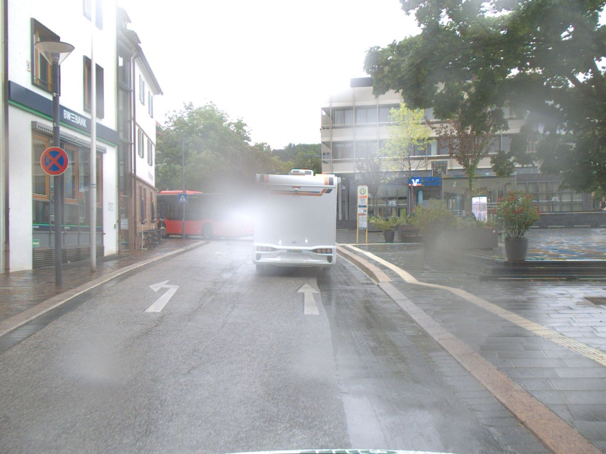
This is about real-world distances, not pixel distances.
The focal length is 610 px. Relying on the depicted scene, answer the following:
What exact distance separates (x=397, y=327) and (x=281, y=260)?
744 centimetres

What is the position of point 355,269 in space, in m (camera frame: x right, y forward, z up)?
(1.64, 19.01, -1.26)

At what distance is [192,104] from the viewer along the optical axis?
63.1 metres

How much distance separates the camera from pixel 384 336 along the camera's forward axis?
8.15 m

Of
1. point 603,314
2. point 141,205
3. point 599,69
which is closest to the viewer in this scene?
point 603,314

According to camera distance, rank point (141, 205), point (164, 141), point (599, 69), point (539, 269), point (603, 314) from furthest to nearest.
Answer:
point (164, 141) > point (141, 205) > point (539, 269) > point (599, 69) > point (603, 314)

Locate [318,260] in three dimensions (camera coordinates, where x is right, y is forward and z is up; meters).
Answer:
(0.41, 16.06, -0.85)

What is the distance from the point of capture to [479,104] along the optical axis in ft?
35.1

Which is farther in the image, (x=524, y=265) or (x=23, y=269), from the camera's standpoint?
(x=23, y=269)

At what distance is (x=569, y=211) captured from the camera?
52.3m

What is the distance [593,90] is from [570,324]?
14.3 ft

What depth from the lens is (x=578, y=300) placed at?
10.7 metres

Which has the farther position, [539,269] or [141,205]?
[141,205]

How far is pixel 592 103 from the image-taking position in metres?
9.93

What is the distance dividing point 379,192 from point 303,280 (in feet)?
150

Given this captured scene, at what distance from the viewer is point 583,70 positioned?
10.7 meters

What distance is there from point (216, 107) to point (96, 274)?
5910cm

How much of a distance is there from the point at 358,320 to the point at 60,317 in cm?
462

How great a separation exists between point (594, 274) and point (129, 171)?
65.2ft

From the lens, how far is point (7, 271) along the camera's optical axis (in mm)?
15921

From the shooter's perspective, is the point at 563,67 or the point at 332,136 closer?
the point at 563,67

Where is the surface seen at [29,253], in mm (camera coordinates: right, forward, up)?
(-7551, 17060, -698)

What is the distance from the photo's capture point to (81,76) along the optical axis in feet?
68.0
